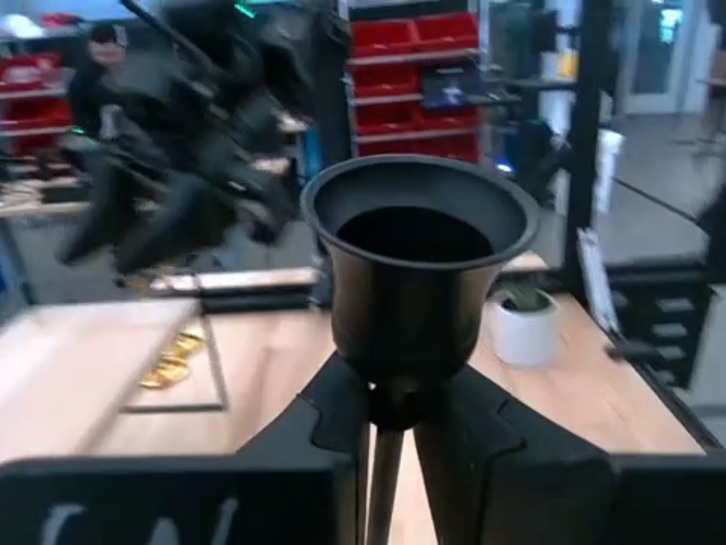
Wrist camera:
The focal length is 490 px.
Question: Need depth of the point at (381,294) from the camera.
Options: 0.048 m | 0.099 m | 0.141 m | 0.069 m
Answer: 0.069 m

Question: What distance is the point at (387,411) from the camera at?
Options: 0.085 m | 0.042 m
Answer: 0.085 m

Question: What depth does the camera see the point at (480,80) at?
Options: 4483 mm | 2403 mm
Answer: 4483 mm

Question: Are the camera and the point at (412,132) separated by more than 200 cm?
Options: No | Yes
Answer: Yes

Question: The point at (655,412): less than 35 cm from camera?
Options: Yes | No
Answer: No

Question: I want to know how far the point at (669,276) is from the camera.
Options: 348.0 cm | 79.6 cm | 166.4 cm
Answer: 79.6 cm

